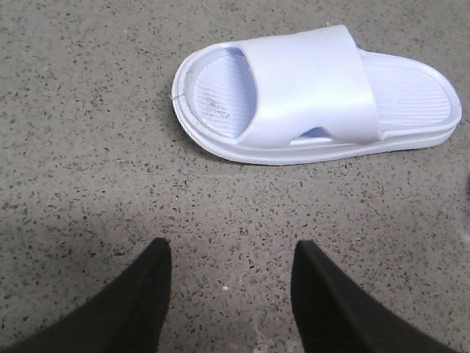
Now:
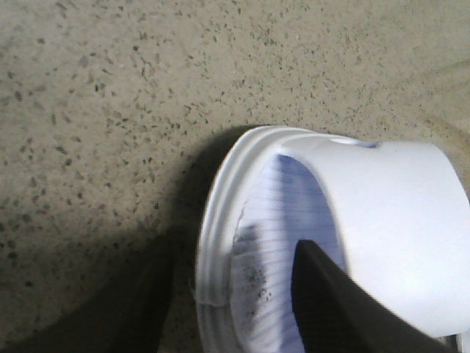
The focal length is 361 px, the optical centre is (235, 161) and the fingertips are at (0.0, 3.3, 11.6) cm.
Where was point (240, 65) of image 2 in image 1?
[213, 23]
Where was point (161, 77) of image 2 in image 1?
[164, 33]
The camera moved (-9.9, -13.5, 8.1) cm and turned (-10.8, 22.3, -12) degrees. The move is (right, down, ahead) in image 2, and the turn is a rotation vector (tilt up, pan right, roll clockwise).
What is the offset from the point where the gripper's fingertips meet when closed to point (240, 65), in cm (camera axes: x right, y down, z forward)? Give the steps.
Same point in image 1: (213, 23)
Lens distortion: small
Without the rotation = (213, 23) rotated by (10.8, -22.3, 12) degrees = (96, -99)
Parallax in y = -99 − 65 = -164 px
Pixels from centre = -99 − 161 = -260 px
Depth = (focal length × move down − pixels from centre × move ahead) ÷ parallax = (361 × (-13.5) − (-260) × 8.1) ÷ (-164) = (-4873.5 − (-2106)) ÷ (-164) = -2767.5 ÷ (-164) = 16.9 cm
Right of the camera = (x − centre x) × depth ÷ focal length = (240 − 235) × 16.9 ÷ 361 = 0.2 cm
Down from the camera = (y − centre y) × depth ÷ focal length = (65 − 161) × 16.9 ÷ 361 = -4.5 cm
From the fingertips = (right, down, depth) − fingertips = (0.2, -4.5, 16.9) − (0.0, 3.3, 11.6) = (0.2, -7.8, 5.3) cm
Between the fingers? no
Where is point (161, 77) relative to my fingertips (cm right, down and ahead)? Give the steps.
Same point in image 1: (164, 33)
Lens distortion: small
Without the rotation = (164, 33) rotated by (10.8, -22.3, 12) degrees = (28, -114)
Parallax in y = -114 − 77 = -191 px
Pixels from centre = -114 − 161 = -275 px
Depth = (focal length × move down − pixels from centre × move ahead) ÷ parallax = (361 × (-13.5) − (-275) × 8.1) ÷ (-191) = (-4873.5 − (-2227.5)) ÷ (-191) = -2646 ÷ (-191) = 13.9 cm
Right of the camera = (x − centre x) × depth ÷ focal length = (161 − 235) × 13.9 ÷ 361 = -2.8 cm
Down from the camera = (y − centre y) × depth ÷ focal length = (77 − 161) × 13.9 ÷ 361 = -3.2 cm
From the fingertips = (right, down, depth) − fingertips = (-2.8, -3.2, 13.9) − (0.0, 3.3, 11.6) = (-2.8, -6.5, 2.3) cm
Between the fingers? no
